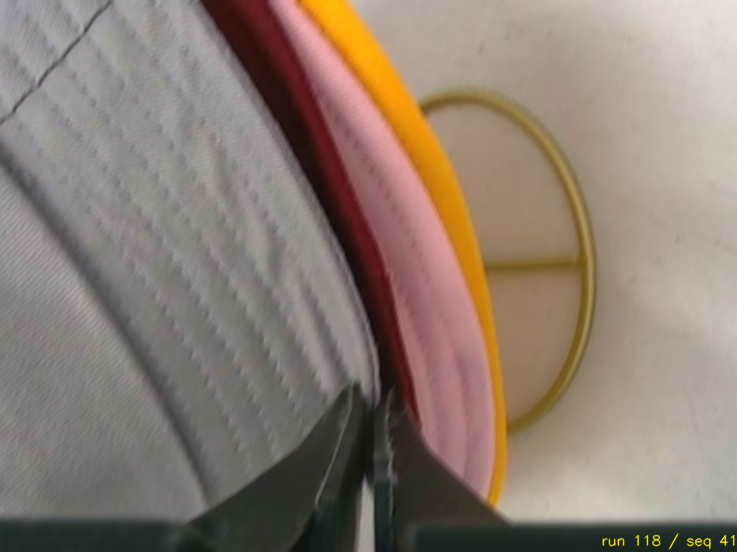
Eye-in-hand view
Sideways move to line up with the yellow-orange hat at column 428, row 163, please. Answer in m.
right 0.011
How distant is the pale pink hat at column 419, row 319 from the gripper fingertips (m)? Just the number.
0.021
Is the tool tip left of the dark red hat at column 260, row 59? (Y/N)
N
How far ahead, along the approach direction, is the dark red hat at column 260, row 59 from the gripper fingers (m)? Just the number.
0.047
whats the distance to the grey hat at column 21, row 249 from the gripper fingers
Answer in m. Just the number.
0.092
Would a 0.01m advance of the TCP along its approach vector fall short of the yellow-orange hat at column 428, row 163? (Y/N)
Y
